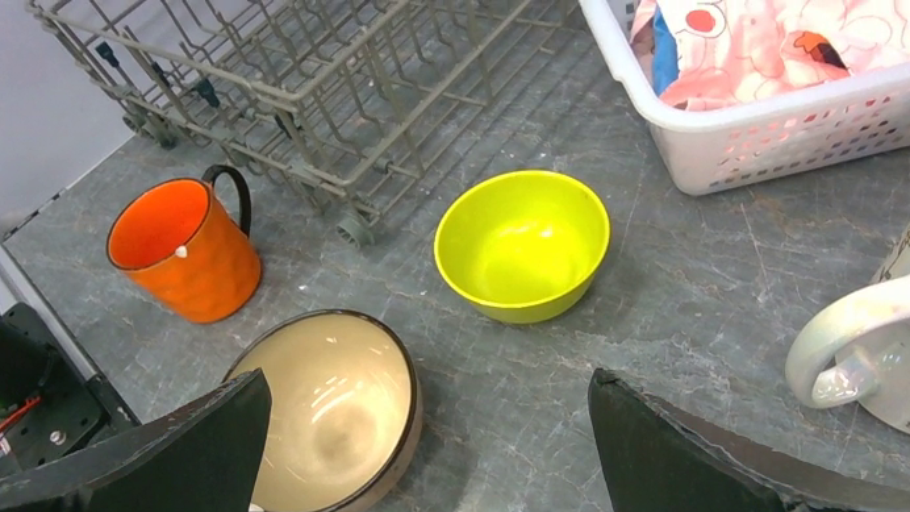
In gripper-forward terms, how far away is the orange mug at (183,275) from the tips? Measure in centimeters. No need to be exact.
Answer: Still 20 cm.
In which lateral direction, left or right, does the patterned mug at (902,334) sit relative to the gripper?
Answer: Right, judging by the image.
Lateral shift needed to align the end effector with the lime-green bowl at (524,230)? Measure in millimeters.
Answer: Close to 68 mm right.
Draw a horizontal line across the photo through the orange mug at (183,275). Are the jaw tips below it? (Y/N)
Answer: Y.
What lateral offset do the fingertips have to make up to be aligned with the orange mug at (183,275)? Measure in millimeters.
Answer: 181 mm left to line up with the orange mug at (183,275).
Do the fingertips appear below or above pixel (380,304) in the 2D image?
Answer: In the 2D image, the fingertips are below pixel (380,304).
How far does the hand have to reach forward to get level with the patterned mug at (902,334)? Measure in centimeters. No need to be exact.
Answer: About 7 cm along the axis.
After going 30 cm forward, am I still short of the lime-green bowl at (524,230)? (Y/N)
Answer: N
